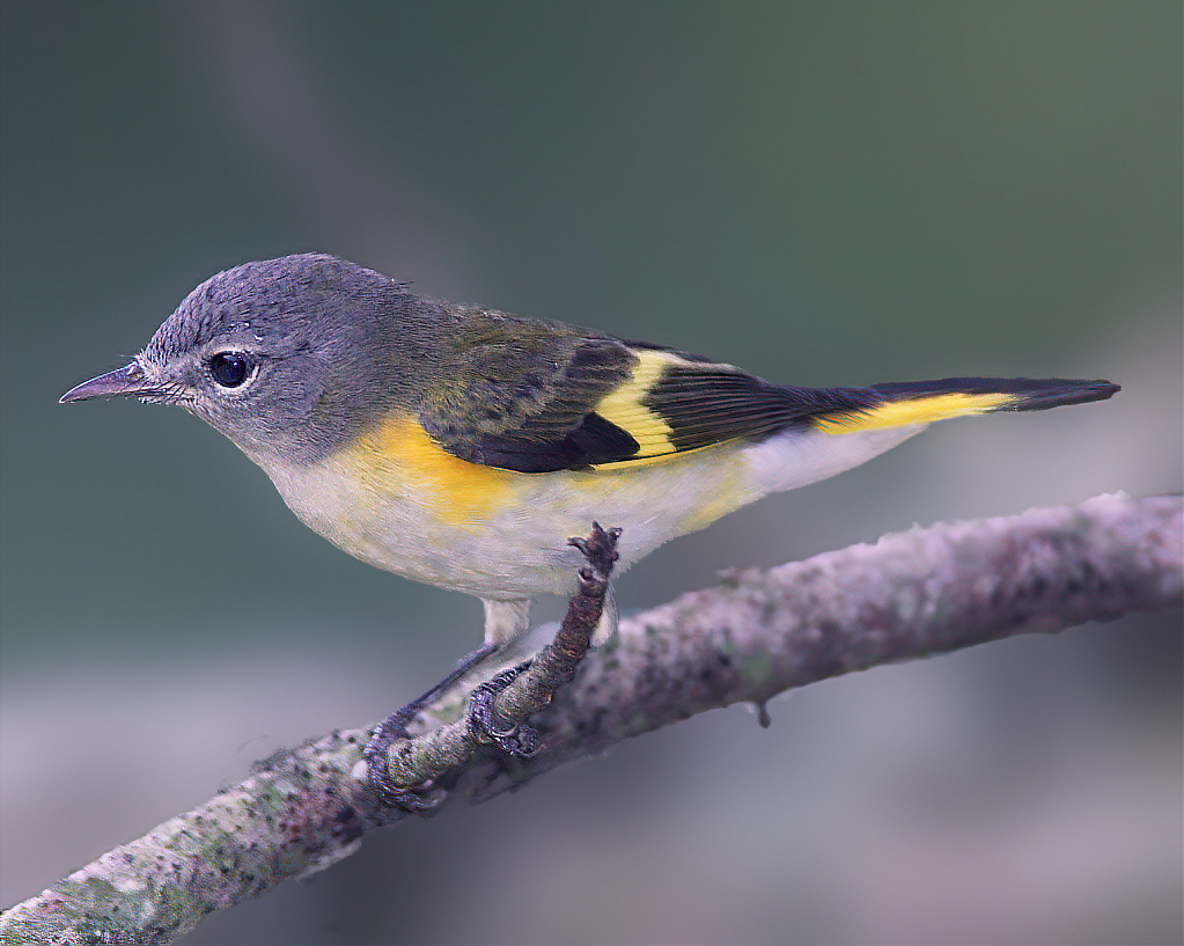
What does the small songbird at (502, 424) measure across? 3.9 centimetres
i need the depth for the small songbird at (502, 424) 16.2 centimetres
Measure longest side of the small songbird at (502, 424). 12.2 centimetres
